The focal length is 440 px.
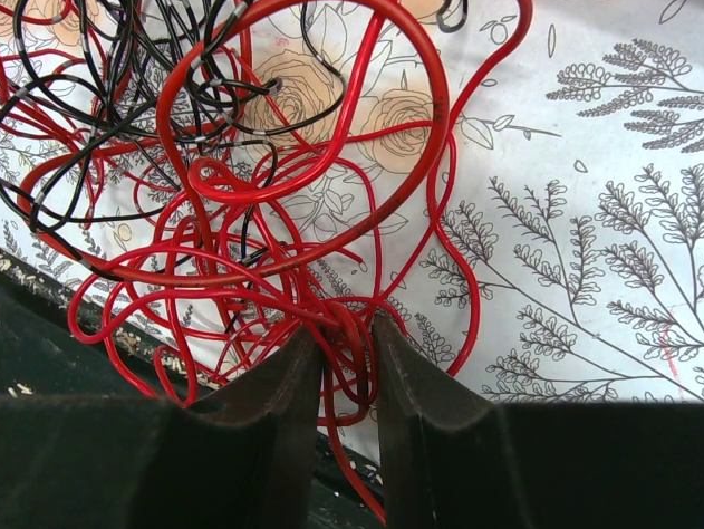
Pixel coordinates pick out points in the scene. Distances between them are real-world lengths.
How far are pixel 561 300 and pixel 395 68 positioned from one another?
88 mm

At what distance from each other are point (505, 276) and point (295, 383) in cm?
7.9

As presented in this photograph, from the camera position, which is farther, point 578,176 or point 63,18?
point 63,18

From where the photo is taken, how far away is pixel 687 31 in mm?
112

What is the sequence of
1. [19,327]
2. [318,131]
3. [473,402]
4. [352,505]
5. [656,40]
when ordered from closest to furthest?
[473,402], [656,40], [318,131], [352,505], [19,327]

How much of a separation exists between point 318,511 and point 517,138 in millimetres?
162

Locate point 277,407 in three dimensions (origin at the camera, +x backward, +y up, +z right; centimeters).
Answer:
(-7.4, -2.4, -1.3)

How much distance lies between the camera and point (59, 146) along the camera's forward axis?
189 mm

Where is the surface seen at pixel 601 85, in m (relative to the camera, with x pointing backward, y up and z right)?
(-0.120, 0.049, 0.069)

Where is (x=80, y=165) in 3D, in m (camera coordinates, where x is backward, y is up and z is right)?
(-0.177, 0.040, -0.110)

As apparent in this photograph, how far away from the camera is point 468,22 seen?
5.07 inches

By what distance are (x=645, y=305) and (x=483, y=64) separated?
84mm

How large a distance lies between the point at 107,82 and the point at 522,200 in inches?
6.39

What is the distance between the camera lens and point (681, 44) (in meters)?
0.113

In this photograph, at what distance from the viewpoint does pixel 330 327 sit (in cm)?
13.4

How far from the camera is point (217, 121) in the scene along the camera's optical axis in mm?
157

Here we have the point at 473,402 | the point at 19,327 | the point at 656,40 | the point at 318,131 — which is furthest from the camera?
the point at 19,327

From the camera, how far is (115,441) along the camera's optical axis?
0.032m

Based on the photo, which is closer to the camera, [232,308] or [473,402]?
[473,402]

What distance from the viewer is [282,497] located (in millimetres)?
72

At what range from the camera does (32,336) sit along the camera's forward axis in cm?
22.3

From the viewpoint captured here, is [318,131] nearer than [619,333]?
No

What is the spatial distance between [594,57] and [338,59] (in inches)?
2.96
